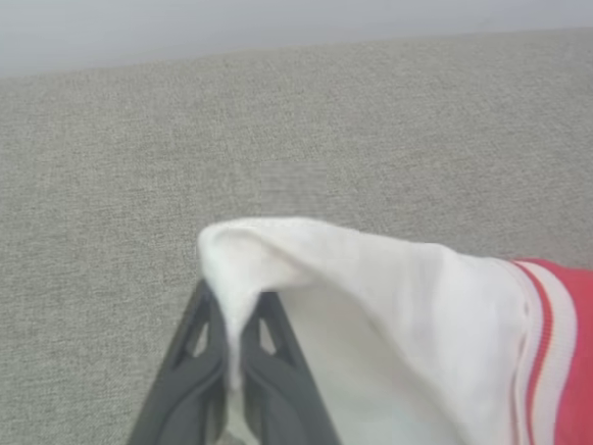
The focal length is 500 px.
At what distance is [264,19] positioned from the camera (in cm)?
50.6

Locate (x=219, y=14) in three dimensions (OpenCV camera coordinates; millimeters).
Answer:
(-74, -201, 490)

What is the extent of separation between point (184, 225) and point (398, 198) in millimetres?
105

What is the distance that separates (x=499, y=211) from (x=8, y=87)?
11.86 inches

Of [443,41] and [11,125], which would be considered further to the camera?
[443,41]

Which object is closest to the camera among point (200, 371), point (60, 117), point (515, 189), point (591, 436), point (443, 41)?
point (200, 371)

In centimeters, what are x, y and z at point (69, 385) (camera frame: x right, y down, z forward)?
(-8.6, 6.1, 18.0)

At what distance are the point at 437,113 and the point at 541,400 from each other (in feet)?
0.604

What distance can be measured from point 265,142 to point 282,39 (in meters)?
0.285

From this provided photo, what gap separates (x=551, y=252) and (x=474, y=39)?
0.644 ft

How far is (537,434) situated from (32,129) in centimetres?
28.7

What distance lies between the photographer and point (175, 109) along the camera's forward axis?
29.7cm

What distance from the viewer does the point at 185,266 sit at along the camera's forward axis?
217 mm

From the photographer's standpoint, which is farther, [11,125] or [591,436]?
[11,125]

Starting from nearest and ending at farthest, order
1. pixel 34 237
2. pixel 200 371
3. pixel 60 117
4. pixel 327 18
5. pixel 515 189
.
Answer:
pixel 200 371 < pixel 34 237 < pixel 515 189 < pixel 60 117 < pixel 327 18

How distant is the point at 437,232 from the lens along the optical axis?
0.780 ft

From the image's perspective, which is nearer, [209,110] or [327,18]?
[209,110]

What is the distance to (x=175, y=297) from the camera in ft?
0.680

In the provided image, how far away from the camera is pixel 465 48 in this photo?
35.8 cm

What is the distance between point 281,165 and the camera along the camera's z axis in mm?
263

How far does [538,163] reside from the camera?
276 mm

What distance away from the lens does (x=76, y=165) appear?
0.259 meters

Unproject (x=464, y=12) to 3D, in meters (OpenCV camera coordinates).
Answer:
(0.178, -0.223, 0.556)
